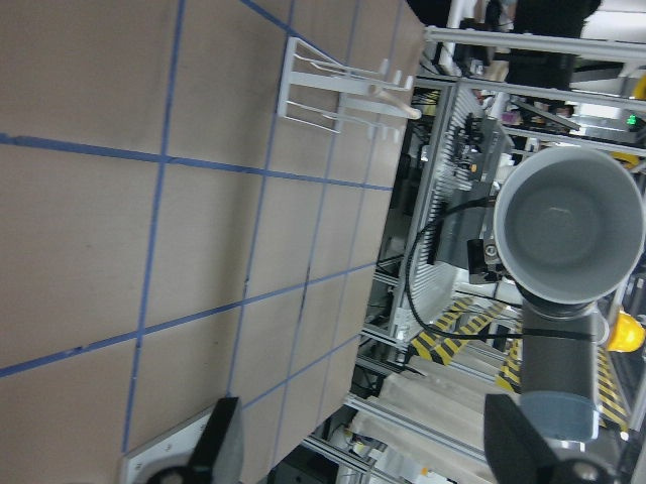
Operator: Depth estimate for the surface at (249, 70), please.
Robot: 23.3 inches
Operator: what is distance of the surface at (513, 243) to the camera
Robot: 16.8 inches
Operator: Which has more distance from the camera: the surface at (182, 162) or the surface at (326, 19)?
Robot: the surface at (326, 19)
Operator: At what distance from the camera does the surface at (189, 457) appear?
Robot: 27.7 inches
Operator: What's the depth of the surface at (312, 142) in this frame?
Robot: 29.0 inches
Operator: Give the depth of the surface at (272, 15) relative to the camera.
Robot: 23.4 inches
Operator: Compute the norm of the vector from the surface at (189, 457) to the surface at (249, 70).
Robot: 22.3 inches
